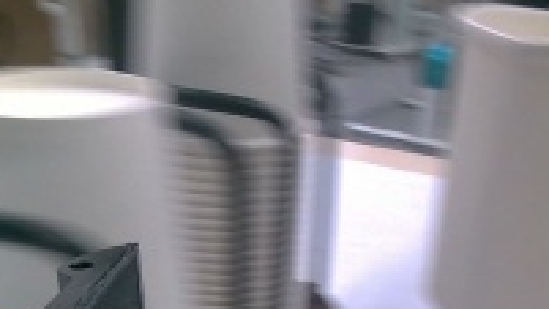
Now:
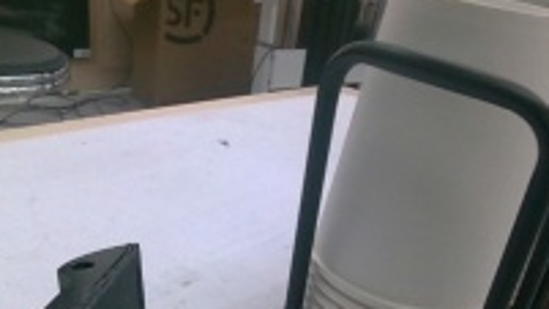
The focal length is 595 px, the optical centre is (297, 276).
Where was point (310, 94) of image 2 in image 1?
hidden
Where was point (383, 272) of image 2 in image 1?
out of view
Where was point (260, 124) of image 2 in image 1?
hidden
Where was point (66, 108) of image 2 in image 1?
out of view
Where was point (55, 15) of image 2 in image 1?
out of view
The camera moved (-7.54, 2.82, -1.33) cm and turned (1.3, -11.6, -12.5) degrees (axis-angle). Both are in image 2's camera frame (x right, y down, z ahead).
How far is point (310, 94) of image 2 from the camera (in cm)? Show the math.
Match in image 1: hidden, so can't triangulate
Estimated depth ≈ 64.9 cm
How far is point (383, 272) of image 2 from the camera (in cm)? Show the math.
Match in image 1: out of view, so can't triangulate
Estimated depth ≈ 18.7 cm
